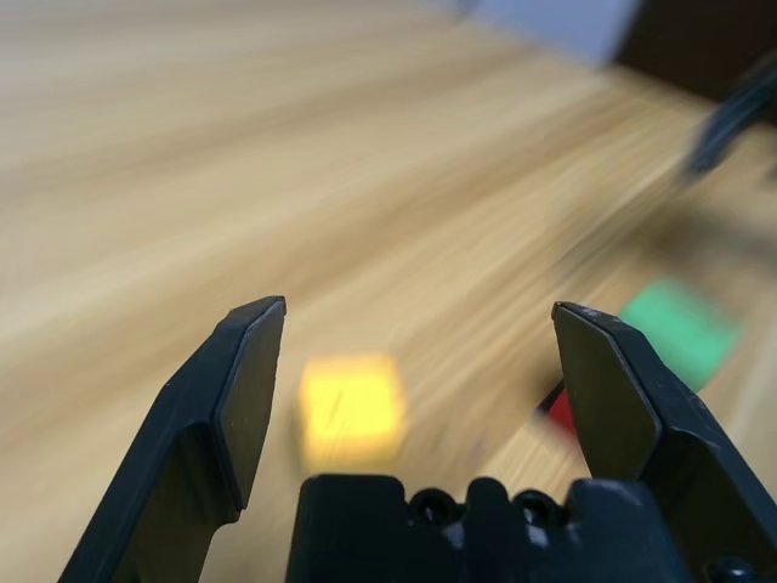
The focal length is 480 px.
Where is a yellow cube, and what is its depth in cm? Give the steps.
Position in the image: (352, 403)
Opposite edges: (301, 416), (405, 409)
Apparent span = √((405 − 301)² + (416 − 409)²) = 104 px
Actual span ≈ 4.2 cm
Depth = focal length × actual span / apparent span = 480 × 4.2 / 104 = 19.4 cm
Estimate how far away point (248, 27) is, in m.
0.622
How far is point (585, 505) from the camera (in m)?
0.062
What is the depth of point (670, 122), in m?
0.568
